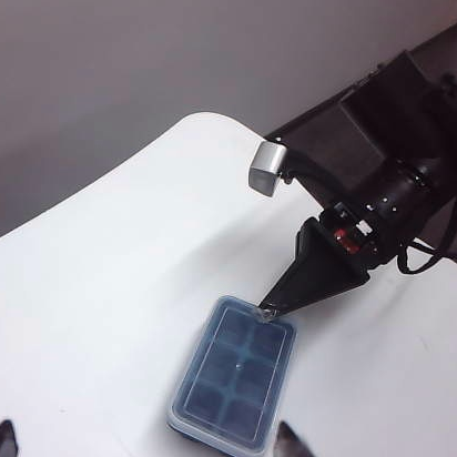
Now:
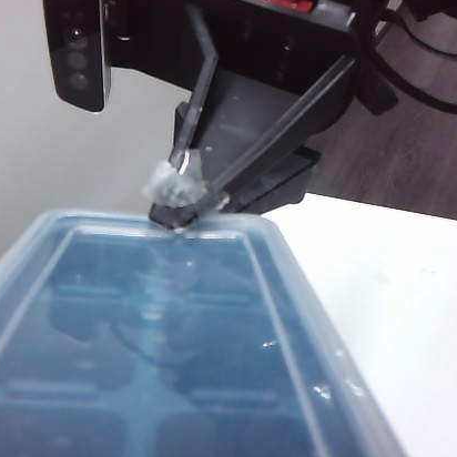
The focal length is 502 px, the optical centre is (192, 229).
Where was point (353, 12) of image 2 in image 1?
moved
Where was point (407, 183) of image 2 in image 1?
hidden
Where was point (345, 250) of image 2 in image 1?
hidden
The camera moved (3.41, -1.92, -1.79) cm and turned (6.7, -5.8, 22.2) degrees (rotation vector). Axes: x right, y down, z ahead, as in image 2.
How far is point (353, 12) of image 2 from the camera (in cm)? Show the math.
Same point in image 1: it moved, so can't triangulate
Estimated depth ≈ 16.0 cm
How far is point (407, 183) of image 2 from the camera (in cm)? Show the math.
Same point in image 1: hidden, so can't triangulate
Estimated depth ≈ 158.3 cm
